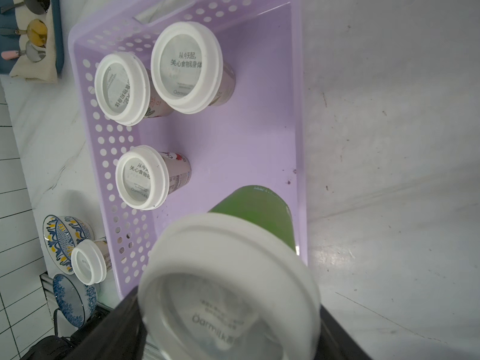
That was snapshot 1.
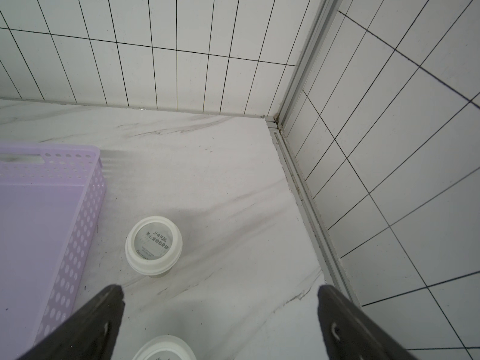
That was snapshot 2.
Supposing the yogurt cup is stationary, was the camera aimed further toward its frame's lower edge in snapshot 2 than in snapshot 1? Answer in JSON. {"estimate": "no"}
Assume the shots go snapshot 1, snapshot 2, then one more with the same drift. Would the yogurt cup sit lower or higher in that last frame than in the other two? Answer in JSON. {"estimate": "lower"}
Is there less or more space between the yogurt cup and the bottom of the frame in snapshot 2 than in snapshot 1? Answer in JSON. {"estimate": "less"}
